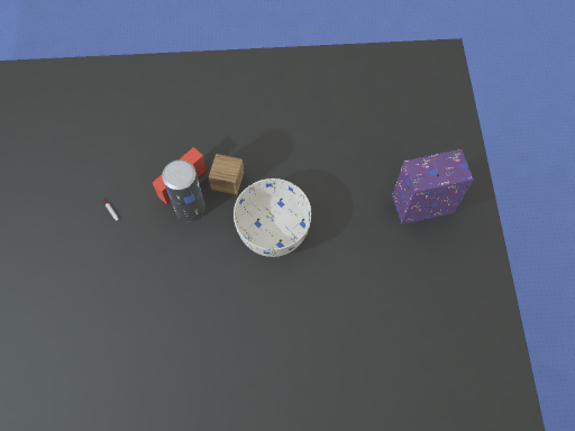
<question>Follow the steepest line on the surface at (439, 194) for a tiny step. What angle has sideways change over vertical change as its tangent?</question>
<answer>around 0°</answer>
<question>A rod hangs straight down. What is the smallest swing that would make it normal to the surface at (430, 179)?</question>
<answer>around 0°</answer>
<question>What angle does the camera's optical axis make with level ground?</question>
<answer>around 66°</answer>
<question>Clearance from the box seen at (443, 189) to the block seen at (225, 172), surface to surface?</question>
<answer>around 0.269 metres</answer>
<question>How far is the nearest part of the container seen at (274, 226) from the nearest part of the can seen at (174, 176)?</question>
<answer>around 0.059 metres</answer>
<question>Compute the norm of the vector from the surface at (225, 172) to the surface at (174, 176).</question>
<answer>around 0.123 metres</answer>
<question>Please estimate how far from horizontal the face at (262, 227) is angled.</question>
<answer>around 0°</answer>
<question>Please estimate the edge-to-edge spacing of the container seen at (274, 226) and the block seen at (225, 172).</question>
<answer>around 0.024 metres</answer>
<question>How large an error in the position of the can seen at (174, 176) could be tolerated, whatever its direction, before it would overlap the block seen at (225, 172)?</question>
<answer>around 0.025 metres</answer>
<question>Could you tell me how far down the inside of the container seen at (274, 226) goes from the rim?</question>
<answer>around 0.052 metres</answer>
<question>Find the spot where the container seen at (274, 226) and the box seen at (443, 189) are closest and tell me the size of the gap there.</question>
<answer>around 0.154 metres</answer>
